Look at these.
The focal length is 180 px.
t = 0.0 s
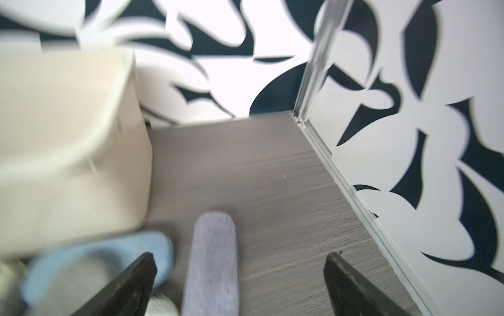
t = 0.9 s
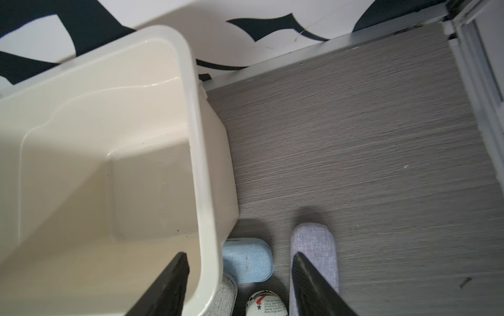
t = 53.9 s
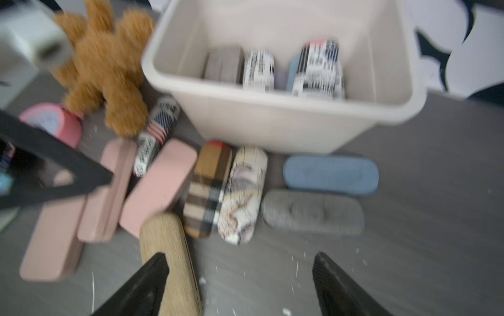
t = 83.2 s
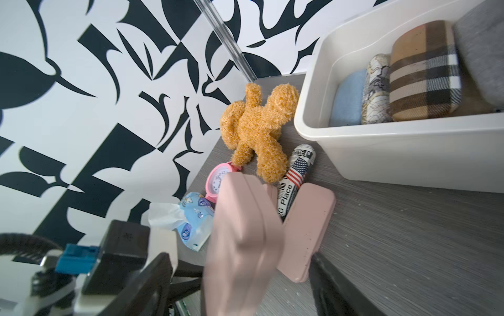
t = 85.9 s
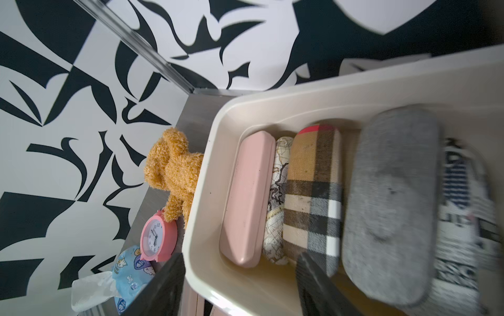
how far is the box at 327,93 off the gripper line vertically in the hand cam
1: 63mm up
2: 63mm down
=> 1: 63mm up
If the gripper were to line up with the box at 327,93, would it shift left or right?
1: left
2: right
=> 2: right
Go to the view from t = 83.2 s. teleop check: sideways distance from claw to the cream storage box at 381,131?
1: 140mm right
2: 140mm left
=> 1: 140mm right
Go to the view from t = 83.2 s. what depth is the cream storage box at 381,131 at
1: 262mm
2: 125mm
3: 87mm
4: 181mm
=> 4: 181mm
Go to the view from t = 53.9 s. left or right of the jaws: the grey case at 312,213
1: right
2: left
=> 1: right
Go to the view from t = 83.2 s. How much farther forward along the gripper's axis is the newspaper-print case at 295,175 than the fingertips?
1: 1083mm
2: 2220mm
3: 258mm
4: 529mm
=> 3: 258mm
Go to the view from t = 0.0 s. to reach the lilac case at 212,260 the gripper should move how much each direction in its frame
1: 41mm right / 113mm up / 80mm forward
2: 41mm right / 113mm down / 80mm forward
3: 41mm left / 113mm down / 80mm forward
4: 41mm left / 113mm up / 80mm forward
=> 3: 41mm left / 113mm down / 80mm forward
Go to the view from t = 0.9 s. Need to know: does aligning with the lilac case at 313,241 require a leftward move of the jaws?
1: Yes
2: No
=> 2: No
